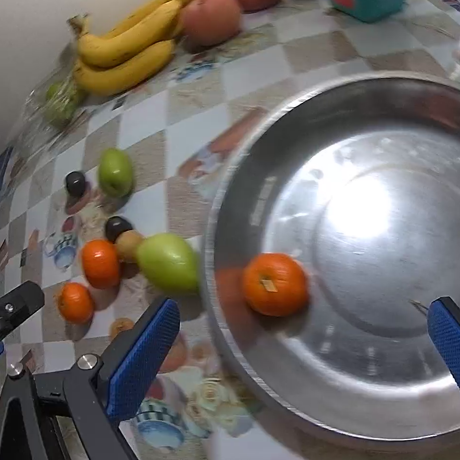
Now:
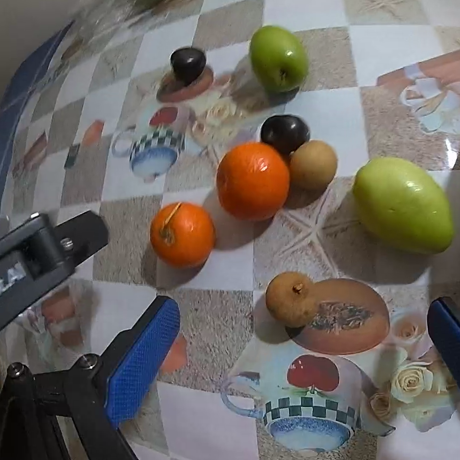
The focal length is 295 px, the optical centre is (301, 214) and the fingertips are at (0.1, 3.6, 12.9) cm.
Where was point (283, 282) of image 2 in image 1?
[114, 324]
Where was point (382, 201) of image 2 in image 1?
[146, 265]
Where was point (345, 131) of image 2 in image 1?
[155, 217]
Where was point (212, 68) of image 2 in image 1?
[91, 183]
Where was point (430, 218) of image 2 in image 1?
[177, 271]
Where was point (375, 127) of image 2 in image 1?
[172, 209]
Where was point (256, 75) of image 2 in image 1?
[103, 189]
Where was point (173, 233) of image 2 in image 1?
[64, 301]
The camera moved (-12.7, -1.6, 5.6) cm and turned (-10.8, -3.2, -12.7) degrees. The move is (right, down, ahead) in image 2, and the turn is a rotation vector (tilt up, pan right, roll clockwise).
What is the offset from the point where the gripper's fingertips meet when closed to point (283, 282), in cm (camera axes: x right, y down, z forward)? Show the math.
Same point in image 1: (114, 324)
Lens distortion: too large to triangulate
Depth ≈ 13.3 cm
Right of the camera = (x - centre x) · depth / focal length = (283 - 301) · 13.3 / 295 = -0.8 cm
Down from the camera = (y - centre y) · depth / focal length = (282 - 214) · 13.3 / 295 = 3.1 cm
Offset = (right, down, depth) - fingertips = (-0.8, 3.1, 13.3) - (0.1, 3.6, 12.9) = (-0.9, -0.5, 0.4) cm
If I closed now, would that point be between the fingertips? maybe
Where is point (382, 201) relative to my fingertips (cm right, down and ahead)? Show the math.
Same point in image 1: (146, 265)
Lens distortion: too large to triangulate
Depth ≈ 12.1 cm
Right of the camera = (x - centre x) · depth / focal length = (382 - 301) · 12.1 / 295 = 3.3 cm
Down from the camera = (y - centre y) · depth / focal length = (201 - 214) · 12.1 / 295 = -0.5 cm
Offset = (right, down, depth) - fingertips = (3.3, -0.5, 12.1) - (0.1, 3.6, 12.9) = (3.2, -4.1, -0.8) cm
If I closed now, would that point be between the fingertips? no
